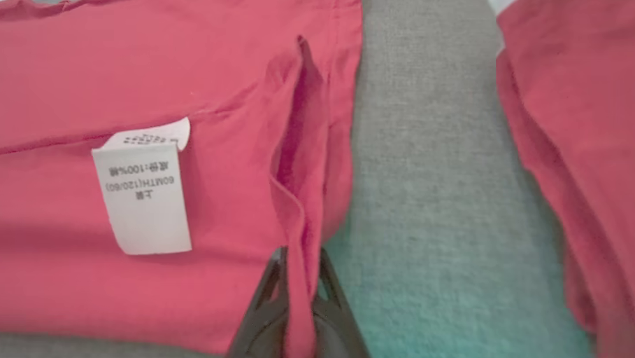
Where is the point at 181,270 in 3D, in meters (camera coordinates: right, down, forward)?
(-0.043, 0.029, 0.104)

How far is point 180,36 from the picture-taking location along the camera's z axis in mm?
189

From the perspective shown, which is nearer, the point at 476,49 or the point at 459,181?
the point at 459,181

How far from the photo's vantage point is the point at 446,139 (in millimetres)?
138

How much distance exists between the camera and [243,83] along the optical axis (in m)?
0.156

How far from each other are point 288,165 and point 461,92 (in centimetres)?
8.6

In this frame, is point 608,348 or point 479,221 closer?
point 608,348

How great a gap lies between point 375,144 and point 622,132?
7.3 cm

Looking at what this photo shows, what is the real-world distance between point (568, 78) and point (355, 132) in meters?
0.072

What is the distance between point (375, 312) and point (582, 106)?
9.0 cm

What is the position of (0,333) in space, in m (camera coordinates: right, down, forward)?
(-0.105, 0.050, 0.099)

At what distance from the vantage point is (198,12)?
0.204 metres

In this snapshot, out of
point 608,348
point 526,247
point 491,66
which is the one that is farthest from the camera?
point 491,66

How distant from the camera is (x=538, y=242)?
0.111m

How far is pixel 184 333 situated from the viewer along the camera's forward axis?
0.093 m

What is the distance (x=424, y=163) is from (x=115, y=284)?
11.4cm

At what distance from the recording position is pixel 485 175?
12.7cm

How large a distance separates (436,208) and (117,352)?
0.112 meters

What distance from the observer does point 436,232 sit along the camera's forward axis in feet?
0.375

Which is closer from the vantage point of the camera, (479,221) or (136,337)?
(136,337)

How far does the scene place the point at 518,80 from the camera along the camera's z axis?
12.7 cm

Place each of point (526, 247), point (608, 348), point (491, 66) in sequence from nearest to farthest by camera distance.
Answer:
point (608, 348), point (526, 247), point (491, 66)

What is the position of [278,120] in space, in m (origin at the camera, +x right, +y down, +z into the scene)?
(-0.014, -0.020, 0.126)
